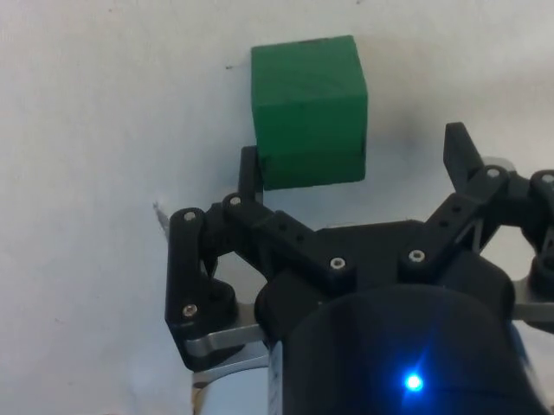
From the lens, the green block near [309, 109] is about 21.8 centimetres away.
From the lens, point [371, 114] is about 27.9 centimetres away.
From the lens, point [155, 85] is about 26.3 centimetres away.
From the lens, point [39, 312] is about 39.6 centimetres away.
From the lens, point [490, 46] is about 25.4 centimetres away.
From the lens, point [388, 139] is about 29.2 centimetres away.
